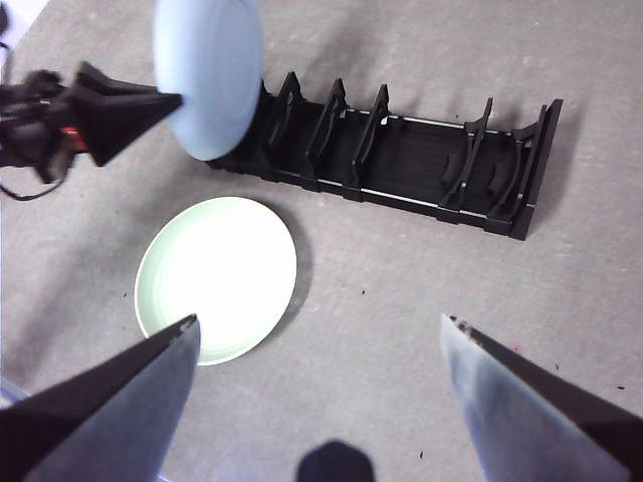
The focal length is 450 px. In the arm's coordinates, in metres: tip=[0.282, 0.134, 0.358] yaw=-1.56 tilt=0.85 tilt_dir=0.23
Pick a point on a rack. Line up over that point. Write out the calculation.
Rack: pixel (465, 173)
Spot straight below the gripper: (410, 419)
Error right in the picture: about 0.073 m
Error up in the picture: about 0.219 m
Picture right, in the arm's axes = (cos(yaw), sin(yaw)) = (cos(-1.56), sin(-1.56)) = (0.011, -1.000)
Picture up, in the arm's axes = (-sin(yaw), cos(yaw)) = (1.000, 0.011)
Move = error right * picture right + error up * picture up = 0.073 * (0.011, -1.000) + 0.219 * (1.000, 0.011) = (0.220, -0.071) m
Target = tip + move = (0.282, 0.134) + (0.220, -0.071) = (0.502, 0.063) m
Length of the move = sqrt(0.220^2 + (-0.071)^2) = 0.231 m
Lined up to begin with (within 0.02 m)? 0.231 >= 0.02, so no
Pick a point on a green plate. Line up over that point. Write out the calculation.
Green plate: pixel (219, 263)
Spot straight below the gripper: (410, 419)
Error right in the picture: about -0.217 m
Error up in the picture: about 0.175 m
Picture right, in the arm's axes = (cos(yaw), sin(yaw)) = (cos(-1.56), sin(-1.56)) = (0.011, -1.000)
Picture up, in the arm's axes = (-sin(yaw), cos(yaw)) = (1.000, 0.011)
Move = error right * picture right + error up * picture up = -0.217 * (0.011, -1.000) + 0.175 * (1.000, 0.011) = (0.173, 0.219) m
Target = tip + move = (0.282, 0.134) + (0.173, 0.219) = (0.455, 0.353) m
Length of the move = sqrt(0.173^2 + 0.219^2) = 0.279 m
Lined up to begin with (within 0.02 m)? 0.279 >= 0.02, so no
